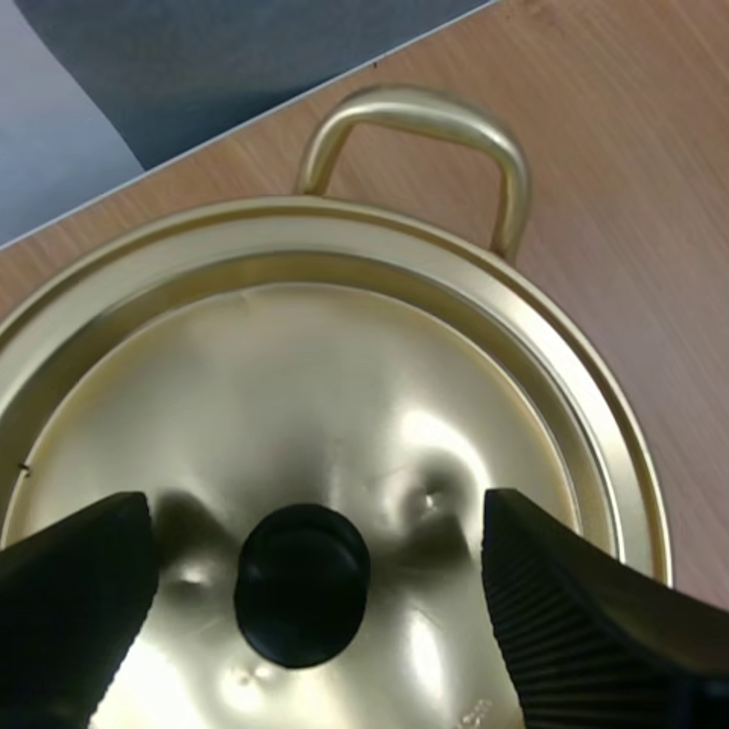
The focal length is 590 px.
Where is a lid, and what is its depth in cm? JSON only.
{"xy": [340, 378], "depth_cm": 14.2}
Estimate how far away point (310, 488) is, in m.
0.136
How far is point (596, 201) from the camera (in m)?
0.225
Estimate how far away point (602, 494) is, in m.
0.142
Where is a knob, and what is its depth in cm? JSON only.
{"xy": [302, 585], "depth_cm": 11.4}
